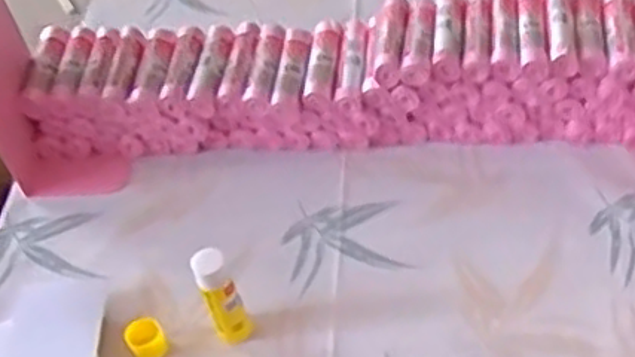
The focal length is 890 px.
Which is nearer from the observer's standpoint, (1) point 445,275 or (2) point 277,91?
(1) point 445,275

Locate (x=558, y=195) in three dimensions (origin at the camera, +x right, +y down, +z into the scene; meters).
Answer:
(0.243, 0.017, 0.881)

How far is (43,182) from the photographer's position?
1.038 metres

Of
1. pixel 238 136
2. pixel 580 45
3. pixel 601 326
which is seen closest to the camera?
pixel 601 326

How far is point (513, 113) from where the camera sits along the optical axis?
2.986ft

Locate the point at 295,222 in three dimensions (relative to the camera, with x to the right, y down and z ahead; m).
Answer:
(-0.022, 0.044, 0.900)

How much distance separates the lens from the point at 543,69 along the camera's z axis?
2.852 feet

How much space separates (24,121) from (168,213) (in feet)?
0.604

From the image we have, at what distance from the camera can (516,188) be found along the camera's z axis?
90.1 centimetres

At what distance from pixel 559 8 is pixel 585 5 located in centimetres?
2.9

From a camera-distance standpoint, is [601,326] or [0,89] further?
[0,89]

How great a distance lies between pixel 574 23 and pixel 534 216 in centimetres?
20.1

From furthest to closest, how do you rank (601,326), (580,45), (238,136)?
(238,136), (580,45), (601,326)

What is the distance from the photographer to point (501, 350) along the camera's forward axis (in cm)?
76.9

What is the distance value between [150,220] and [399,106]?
29.3 cm

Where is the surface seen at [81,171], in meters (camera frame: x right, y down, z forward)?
(-0.260, -0.007, 1.024)

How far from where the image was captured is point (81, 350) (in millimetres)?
806

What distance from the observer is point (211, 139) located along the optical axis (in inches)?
38.79

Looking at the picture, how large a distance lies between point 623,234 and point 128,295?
0.485 m

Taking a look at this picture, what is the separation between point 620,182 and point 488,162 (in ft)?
0.455

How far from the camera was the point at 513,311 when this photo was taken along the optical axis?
0.798 meters

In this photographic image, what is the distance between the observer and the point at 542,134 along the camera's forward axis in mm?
933

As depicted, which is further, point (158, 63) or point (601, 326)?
point (158, 63)
